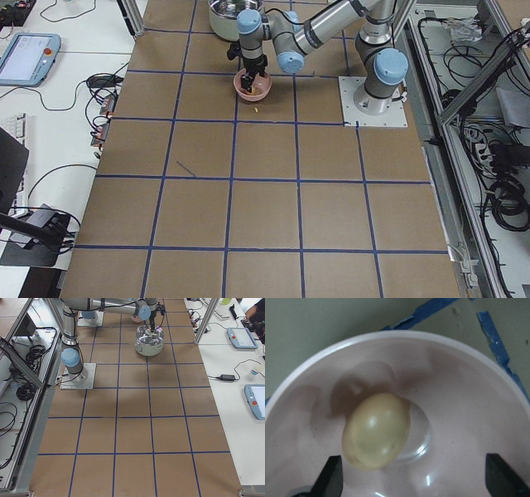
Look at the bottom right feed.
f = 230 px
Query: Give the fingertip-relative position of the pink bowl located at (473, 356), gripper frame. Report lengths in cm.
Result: My fingers reach the pink bowl located at (473, 356) once I move 3.9 cm right, 7.2 cm up and 0.3 cm back.
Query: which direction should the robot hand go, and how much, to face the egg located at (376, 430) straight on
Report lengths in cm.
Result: For a straight-on approach to the egg located at (376, 430), shift the end effector 2.4 cm left and 2.2 cm up.
